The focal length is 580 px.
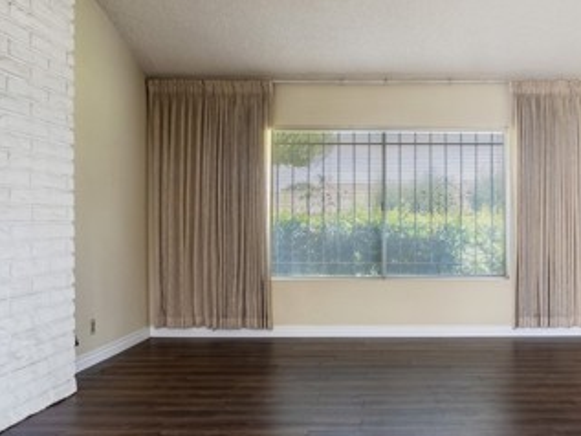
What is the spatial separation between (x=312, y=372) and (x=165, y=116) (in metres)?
2.98

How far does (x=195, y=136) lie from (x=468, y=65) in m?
2.69

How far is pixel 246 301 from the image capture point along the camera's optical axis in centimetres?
575

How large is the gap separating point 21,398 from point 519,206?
416 centimetres

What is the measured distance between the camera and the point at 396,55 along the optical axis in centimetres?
516

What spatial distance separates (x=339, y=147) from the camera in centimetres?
576

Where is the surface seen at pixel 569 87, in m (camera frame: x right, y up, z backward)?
(2.68, 1.27, -5.17)

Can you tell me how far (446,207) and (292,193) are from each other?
1539 millimetres

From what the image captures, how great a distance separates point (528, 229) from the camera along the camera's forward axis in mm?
5222

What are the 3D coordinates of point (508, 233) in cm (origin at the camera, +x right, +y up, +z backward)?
(214, -15, -540)

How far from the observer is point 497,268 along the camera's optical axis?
18.0ft

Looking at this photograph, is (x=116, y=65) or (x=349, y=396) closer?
(x=349, y=396)

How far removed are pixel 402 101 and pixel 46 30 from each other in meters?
3.07

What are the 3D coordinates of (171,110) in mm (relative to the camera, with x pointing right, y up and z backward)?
(-1096, 1035, -5902)

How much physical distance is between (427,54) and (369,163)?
123cm

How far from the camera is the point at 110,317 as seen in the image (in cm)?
519

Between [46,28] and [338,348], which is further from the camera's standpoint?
[338,348]

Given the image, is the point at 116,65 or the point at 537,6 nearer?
the point at 537,6

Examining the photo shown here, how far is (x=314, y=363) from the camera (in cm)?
459

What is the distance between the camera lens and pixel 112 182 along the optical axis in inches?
205

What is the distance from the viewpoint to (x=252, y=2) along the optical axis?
4.67 m
